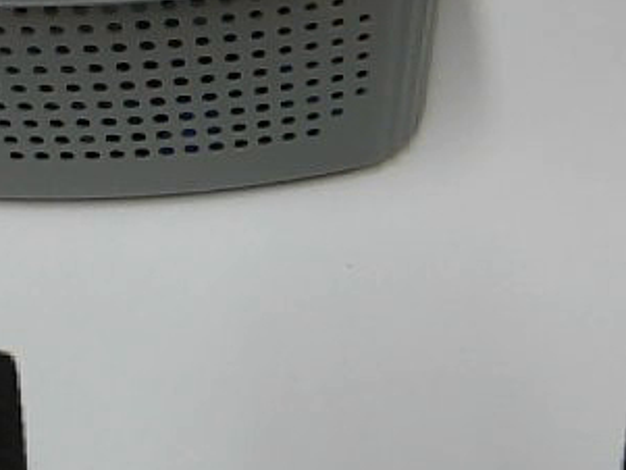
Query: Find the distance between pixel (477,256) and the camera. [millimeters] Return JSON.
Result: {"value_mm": 438}
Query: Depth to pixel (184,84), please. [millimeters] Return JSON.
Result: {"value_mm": 395}
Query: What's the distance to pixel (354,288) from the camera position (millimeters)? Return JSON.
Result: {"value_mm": 430}
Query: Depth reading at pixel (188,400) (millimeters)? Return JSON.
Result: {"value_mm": 401}
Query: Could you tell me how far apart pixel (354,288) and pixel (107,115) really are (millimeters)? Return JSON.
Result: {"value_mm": 123}
